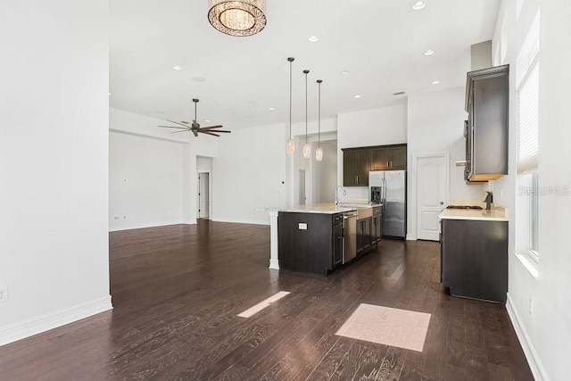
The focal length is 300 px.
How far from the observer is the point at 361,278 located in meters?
4.07

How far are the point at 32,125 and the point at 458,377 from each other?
3.64 meters

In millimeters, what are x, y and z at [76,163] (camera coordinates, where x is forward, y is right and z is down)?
(2777, -1920, -246)

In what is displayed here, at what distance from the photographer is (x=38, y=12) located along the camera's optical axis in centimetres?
252

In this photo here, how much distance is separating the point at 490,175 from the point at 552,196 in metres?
1.88

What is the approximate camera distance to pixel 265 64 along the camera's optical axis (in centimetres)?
548

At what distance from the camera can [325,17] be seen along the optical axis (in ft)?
13.1

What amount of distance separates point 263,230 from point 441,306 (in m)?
6.39

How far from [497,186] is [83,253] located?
196 inches

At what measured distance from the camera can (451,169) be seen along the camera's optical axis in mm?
6918

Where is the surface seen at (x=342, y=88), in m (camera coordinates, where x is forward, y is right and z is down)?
(6.82, 1.28, -2.29)

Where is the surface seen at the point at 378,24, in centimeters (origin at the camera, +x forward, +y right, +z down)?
(416, 128, -228)

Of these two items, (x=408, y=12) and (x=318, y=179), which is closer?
(x=408, y=12)

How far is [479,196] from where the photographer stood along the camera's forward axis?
668 cm

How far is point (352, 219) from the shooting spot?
16.0 ft

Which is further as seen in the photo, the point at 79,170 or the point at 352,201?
the point at 352,201

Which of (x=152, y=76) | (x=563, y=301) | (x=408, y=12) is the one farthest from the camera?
(x=152, y=76)

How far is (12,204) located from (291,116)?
782 cm

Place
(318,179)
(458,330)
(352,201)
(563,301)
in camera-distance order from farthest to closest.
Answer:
(318,179), (352,201), (458,330), (563,301)

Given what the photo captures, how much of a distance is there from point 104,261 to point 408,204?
6.56m

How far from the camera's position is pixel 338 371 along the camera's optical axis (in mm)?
1963

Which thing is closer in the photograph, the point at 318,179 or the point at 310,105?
the point at 310,105

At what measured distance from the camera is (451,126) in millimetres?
6910
